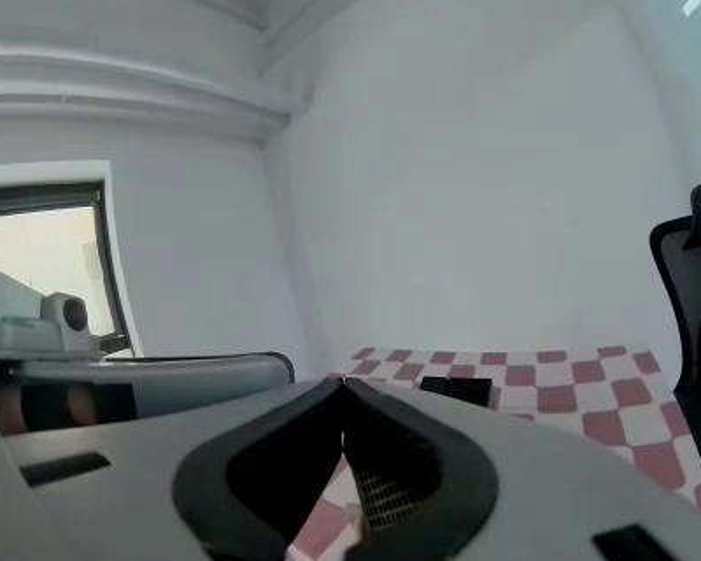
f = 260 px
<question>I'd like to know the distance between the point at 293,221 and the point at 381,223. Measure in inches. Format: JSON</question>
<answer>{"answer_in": 25.7}</answer>
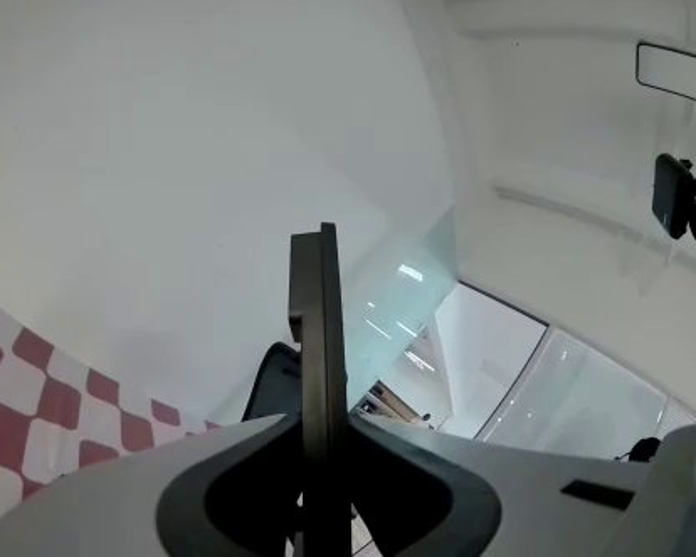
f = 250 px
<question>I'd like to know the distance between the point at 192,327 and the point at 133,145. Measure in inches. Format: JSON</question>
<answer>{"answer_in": 28.6}</answer>
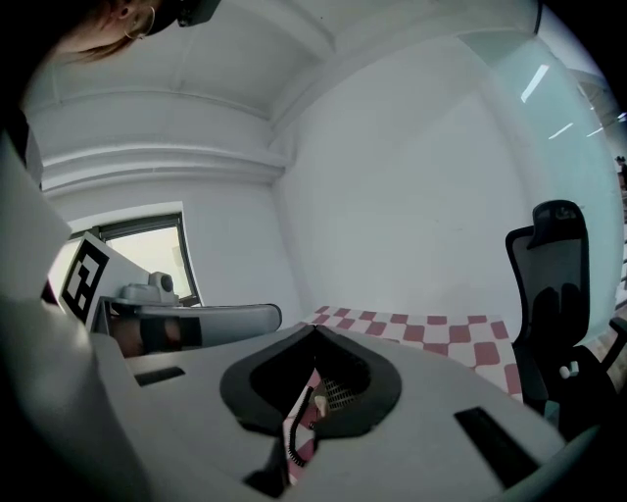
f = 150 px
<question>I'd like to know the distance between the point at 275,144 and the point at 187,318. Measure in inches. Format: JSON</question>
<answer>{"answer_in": 82.9}</answer>
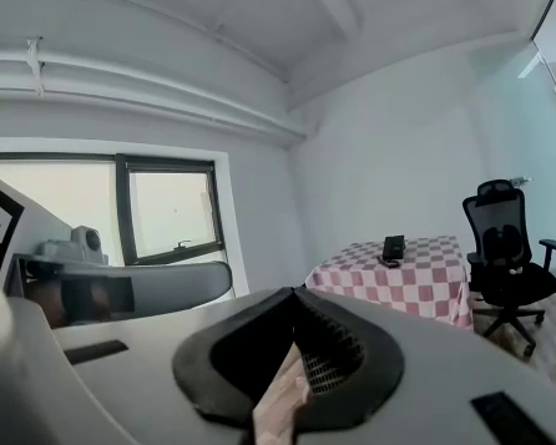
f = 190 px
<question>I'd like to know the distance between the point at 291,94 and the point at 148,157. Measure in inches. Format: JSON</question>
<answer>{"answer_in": 84.4}</answer>
